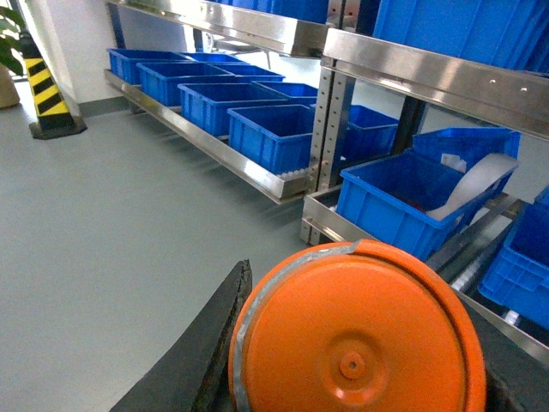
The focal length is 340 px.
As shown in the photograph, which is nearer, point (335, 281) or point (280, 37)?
point (335, 281)

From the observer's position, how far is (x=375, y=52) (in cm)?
85.8

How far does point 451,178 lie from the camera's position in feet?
4.362

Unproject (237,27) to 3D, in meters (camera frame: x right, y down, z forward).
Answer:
(-0.147, -0.650, 1.190)

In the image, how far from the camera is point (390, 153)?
1833 mm

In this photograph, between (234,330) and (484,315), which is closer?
(234,330)

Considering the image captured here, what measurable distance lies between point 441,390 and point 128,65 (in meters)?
2.470

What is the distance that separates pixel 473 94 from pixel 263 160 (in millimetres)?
847

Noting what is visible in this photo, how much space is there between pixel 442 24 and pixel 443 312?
880 millimetres

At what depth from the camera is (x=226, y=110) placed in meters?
1.617

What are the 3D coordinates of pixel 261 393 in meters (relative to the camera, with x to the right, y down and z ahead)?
(-0.003, 0.034, 0.064)

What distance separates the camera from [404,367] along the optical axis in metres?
0.064

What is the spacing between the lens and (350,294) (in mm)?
64

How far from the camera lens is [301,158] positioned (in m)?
1.460

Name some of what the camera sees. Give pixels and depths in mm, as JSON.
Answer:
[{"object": "orange cap", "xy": [356, 330], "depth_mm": 64}]

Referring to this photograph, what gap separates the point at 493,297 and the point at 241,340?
42.87 inches

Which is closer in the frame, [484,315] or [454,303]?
[454,303]

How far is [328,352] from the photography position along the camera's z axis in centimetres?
6.4
